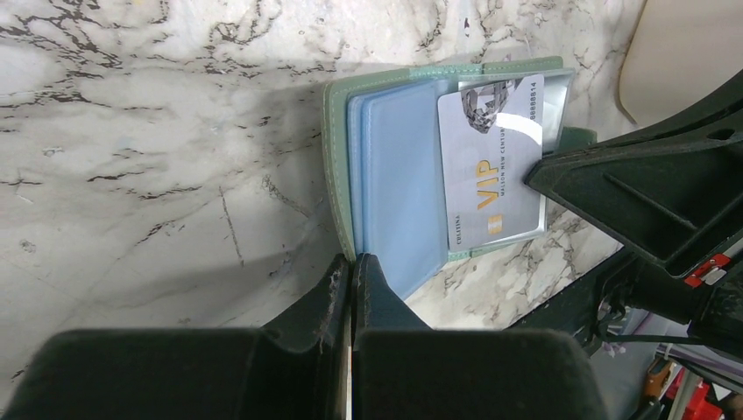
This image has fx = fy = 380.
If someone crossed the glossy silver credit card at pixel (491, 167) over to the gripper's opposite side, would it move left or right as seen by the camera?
Left

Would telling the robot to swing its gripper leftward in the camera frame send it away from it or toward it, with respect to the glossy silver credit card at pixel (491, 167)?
Away from it

